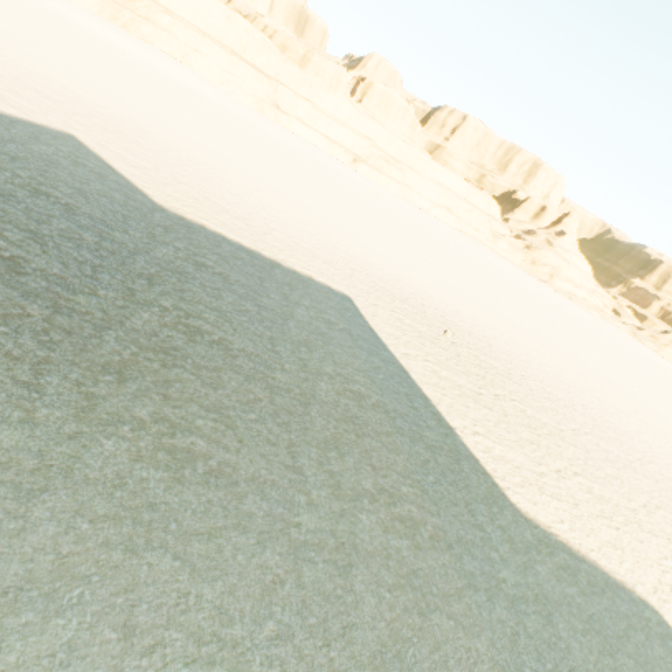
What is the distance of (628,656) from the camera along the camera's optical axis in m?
8.14

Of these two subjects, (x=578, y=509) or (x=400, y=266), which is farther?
(x=400, y=266)

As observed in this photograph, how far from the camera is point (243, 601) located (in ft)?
17.5

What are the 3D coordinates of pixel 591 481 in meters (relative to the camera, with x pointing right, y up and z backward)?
(7.21, -4.10, -14.74)

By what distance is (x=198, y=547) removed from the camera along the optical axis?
5.63 m

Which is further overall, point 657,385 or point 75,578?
point 657,385

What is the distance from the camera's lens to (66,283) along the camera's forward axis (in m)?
9.02

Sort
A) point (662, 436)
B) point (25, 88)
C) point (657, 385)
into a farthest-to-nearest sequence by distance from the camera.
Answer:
point (657, 385)
point (662, 436)
point (25, 88)

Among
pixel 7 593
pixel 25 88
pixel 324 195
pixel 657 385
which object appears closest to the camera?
pixel 7 593

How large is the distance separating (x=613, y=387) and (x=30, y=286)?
33313mm

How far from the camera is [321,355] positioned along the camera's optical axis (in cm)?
1220

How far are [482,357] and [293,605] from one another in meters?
16.6

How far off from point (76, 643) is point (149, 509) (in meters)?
1.68

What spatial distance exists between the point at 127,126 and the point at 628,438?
82.2 feet

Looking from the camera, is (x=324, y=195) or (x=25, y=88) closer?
(x=25, y=88)

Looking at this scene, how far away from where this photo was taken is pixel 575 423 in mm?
19578

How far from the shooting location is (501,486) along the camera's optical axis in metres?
11.2

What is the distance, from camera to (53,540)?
4825 millimetres

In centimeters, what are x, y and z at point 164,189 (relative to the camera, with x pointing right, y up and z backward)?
(-559, 476, -1743)

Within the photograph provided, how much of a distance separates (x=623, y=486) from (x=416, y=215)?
207 ft

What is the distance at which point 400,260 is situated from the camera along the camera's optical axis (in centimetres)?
3140

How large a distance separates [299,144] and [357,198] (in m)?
22.3

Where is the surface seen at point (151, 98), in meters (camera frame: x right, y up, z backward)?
(-11.74, 15.02, -34.29)
